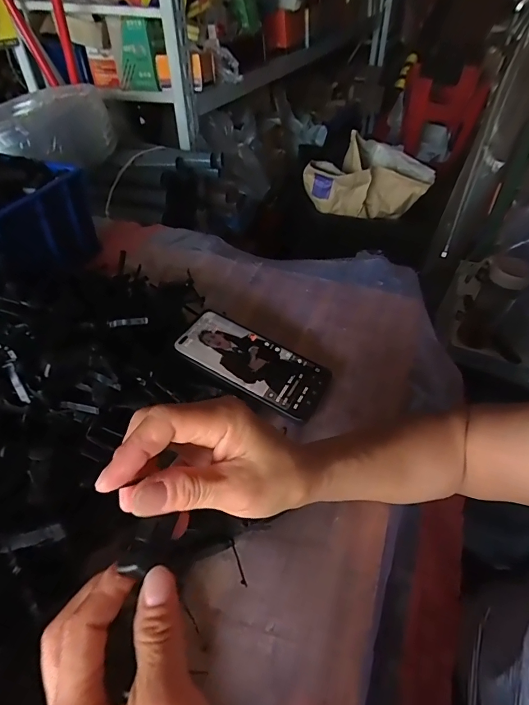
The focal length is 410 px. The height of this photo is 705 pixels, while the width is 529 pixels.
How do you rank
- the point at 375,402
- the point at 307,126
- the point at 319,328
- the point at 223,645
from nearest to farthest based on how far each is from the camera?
the point at 223,645 → the point at 375,402 → the point at 319,328 → the point at 307,126

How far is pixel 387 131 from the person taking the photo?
2483mm

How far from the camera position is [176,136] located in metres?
1.00

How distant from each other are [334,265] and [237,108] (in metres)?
0.82

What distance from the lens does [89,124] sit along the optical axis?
31.86 inches

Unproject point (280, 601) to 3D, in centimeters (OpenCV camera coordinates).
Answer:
(1.2, 18.2, 29.9)

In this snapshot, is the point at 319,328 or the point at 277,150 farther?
the point at 277,150

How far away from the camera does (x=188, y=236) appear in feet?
2.21

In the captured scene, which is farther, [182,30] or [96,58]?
[96,58]

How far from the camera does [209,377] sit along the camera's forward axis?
1.375ft

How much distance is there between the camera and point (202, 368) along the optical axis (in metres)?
0.42

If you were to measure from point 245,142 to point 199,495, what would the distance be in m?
1.19

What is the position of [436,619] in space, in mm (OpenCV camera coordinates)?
(159, 247, 379)

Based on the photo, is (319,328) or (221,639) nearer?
(221,639)

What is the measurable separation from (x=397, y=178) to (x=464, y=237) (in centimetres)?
24.4

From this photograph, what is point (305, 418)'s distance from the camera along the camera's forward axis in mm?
403

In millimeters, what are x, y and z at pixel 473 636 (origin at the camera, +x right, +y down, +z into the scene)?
(191, 259, 373)

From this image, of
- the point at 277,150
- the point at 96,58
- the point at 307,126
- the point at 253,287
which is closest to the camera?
the point at 253,287

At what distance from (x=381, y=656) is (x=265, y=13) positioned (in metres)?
1.52

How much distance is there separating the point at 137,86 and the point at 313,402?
965 millimetres

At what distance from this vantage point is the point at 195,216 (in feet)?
3.58

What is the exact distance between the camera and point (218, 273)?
1.972 feet
